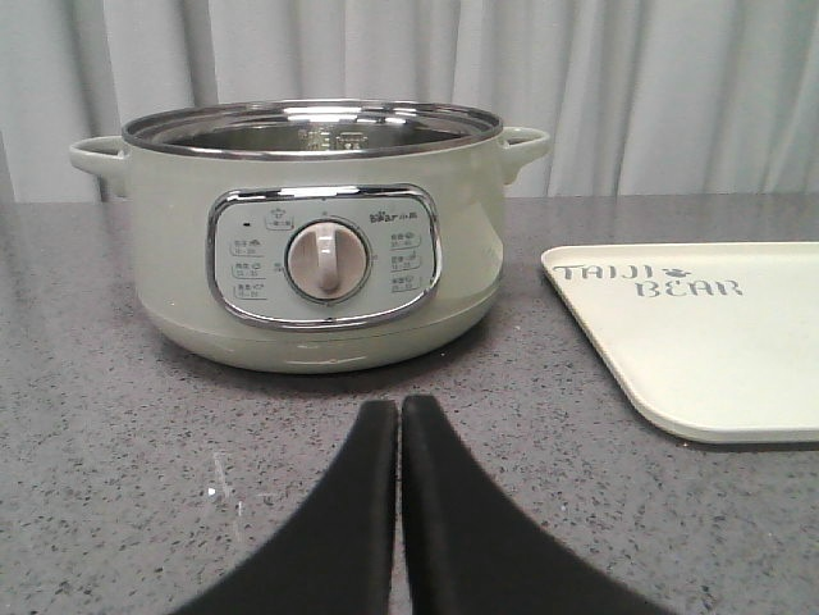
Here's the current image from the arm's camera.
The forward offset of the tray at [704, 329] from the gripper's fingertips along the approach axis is 27.5 cm.
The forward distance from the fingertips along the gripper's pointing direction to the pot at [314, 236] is 19.6 cm.
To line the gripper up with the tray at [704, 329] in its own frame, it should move 21.0 cm right and 11.3 cm down.
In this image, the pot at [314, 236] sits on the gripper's left.
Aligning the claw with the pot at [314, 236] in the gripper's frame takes 3.6 cm left and 2.2 cm down.
